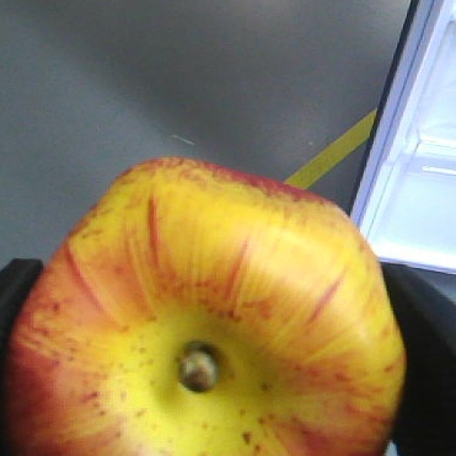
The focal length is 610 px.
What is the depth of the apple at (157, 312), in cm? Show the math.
Actual span ≈ 6.0 cm
Opposite edges: (21, 312), (392, 312)
Span in the image = 392 - 21 = 371 px
Distance from the camera = focal length · actual span / span in the image = 610 · 6.0 / 371 = 9.9 cm
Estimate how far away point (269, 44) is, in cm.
191.0
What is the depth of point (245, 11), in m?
2.036
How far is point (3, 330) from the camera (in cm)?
9.3
